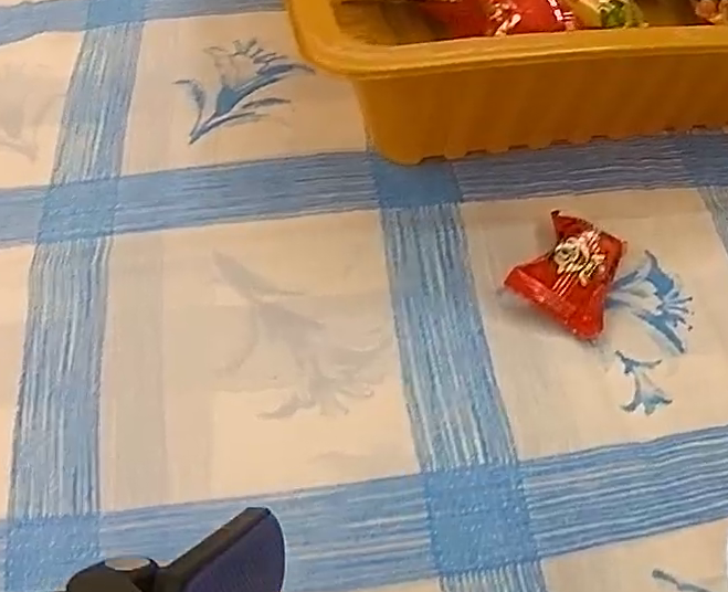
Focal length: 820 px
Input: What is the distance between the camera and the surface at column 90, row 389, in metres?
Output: Close to 0.229 metres.
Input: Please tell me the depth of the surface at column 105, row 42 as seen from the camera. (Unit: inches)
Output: The depth is 12.7 inches.
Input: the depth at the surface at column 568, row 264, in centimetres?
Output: Its depth is about 23.6 centimetres.
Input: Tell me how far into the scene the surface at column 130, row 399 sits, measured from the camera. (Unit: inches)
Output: Approximately 9.0 inches.
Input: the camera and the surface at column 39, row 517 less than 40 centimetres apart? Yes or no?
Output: yes
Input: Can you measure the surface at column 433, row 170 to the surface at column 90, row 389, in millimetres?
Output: Around 134 millimetres.
